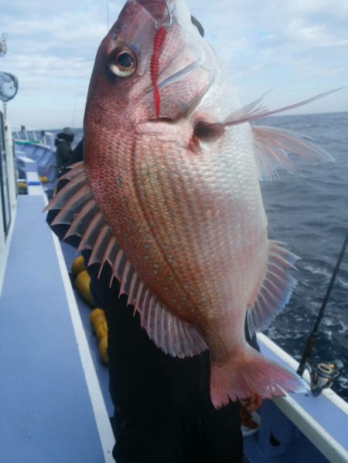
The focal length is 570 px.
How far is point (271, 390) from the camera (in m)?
1.023
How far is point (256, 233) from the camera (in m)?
1.007
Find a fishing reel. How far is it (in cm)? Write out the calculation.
Pixel: (324, 375)
Endpoints: (311, 388), (340, 360)
Apparent span = √((340 − 311)² + (388 − 360)²) = 40 px
Actual span ≈ 10.0 cm
Depth = focal length × actual span ÷ apparent span = 570 × 10.0 ÷ 40 = 142.5 cm
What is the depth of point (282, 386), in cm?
102.0
